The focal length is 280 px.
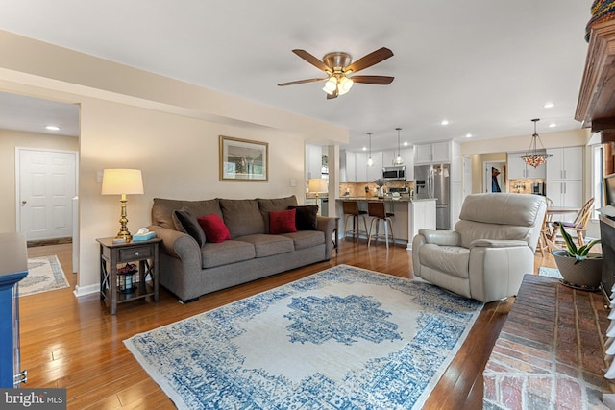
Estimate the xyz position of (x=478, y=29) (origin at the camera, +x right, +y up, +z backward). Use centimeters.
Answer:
(134, 138, -222)

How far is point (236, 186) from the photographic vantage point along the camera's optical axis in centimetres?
443

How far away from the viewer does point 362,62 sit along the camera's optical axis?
2408mm

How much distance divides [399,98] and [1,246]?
13.1 feet

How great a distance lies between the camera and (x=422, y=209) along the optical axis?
18.0 feet

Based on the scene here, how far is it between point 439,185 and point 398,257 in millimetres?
3456

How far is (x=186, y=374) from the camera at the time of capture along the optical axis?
65.9 inches

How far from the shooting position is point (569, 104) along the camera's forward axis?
4078 millimetres

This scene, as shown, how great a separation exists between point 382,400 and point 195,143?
143 inches

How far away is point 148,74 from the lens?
295 centimetres

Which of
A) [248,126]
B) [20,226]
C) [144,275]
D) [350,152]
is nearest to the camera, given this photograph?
[144,275]

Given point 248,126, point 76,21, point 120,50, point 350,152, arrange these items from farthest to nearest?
point 350,152 → point 248,126 → point 120,50 → point 76,21

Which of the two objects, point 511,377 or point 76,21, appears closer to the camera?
point 511,377

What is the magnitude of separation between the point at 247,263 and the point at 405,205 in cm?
353

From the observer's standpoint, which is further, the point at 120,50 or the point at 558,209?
the point at 558,209

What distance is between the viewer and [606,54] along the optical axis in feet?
2.69

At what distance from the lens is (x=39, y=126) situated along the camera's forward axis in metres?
5.20

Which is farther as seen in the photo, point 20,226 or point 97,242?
point 20,226

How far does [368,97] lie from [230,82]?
5.87 ft

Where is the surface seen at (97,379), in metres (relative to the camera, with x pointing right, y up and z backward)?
(-1.22, -1.02, -1.64)

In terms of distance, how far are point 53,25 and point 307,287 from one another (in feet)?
10.4

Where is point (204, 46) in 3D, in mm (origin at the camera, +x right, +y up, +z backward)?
(-905, 1390, -2477)

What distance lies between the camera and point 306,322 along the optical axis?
2.32 meters
